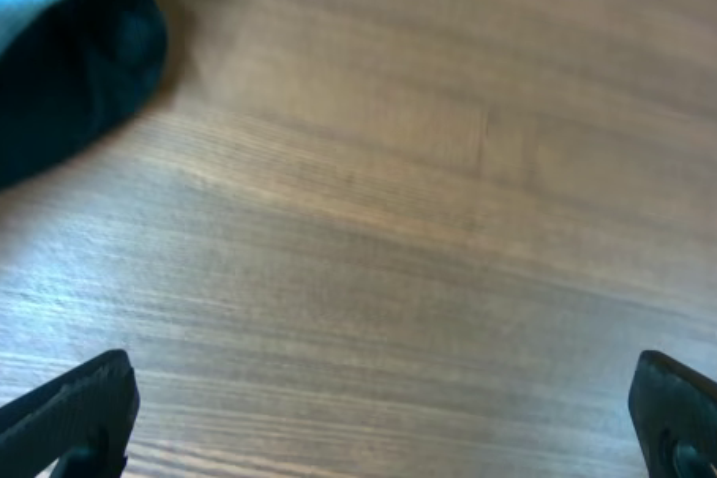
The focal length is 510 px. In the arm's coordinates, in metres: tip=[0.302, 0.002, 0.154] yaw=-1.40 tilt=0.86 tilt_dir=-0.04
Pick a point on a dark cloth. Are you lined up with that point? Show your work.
Dark cloth: at (73, 78)
Going straight down, the gripper lands at: (303, 388)
Error right in the picture ~ -0.122 m
Error up in the picture ~ 0.138 m
Picture right, in the arm's axes = (cos(yaw), sin(yaw)) = (cos(-1.40), sin(-1.40)) = (0.170, -0.985)
Picture up, in the arm's axes = (-sin(yaw), cos(yaw)) = (0.985, 0.170)
Move = error right * picture right + error up * picture up = -0.122 * (0.170, -0.985) + 0.138 * (0.985, 0.170) = (0.115, 0.144) m
New position = tip + move = (0.302, 0.002) + (0.115, 0.144) = (0.417, 0.146) m
Distance to move = sqrt(0.115**2 + 0.144**2) = 0.184 m
Lined up (within 0.02 m)? 0.184 >= 0.02, so no
